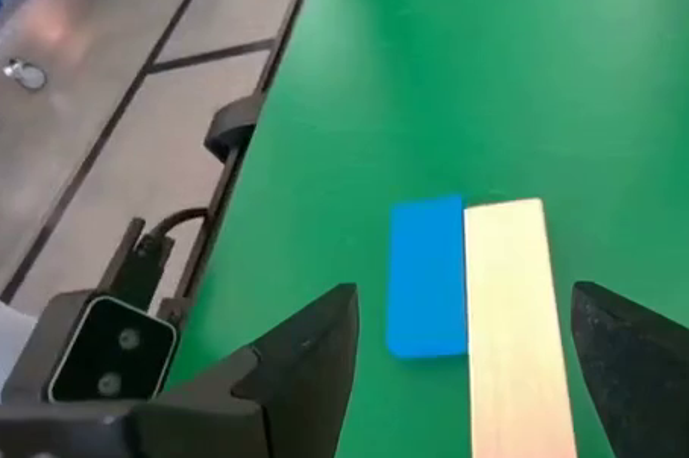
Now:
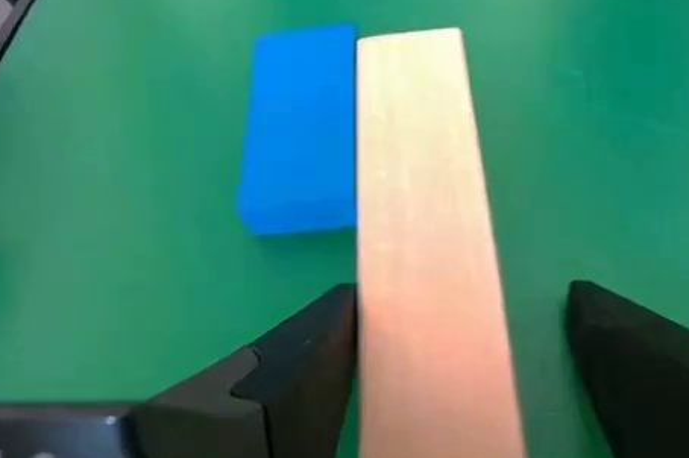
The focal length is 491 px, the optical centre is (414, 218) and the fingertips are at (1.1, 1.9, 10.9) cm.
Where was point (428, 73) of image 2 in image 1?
[517, 233]
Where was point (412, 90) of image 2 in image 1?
[504, 246]
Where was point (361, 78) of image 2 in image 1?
[468, 238]
